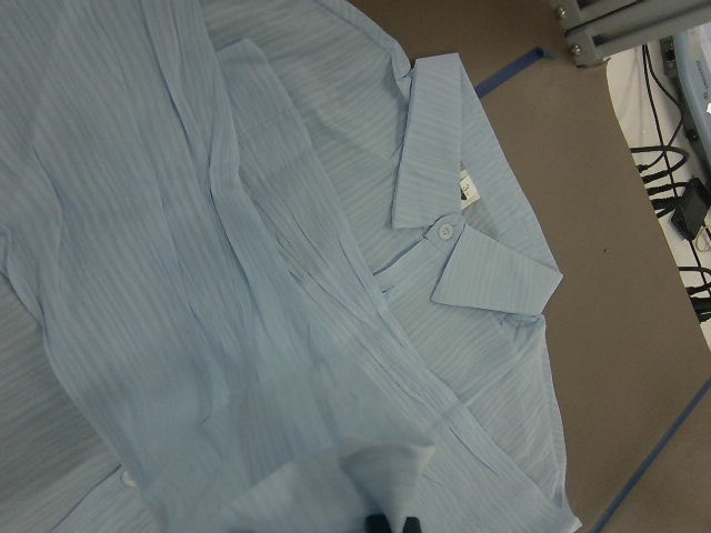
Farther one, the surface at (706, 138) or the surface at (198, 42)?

surface at (706, 138)

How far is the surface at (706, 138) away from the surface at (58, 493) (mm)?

767

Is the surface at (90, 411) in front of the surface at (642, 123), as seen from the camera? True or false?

true

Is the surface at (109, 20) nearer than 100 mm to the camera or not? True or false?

false

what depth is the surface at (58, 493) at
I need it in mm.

272

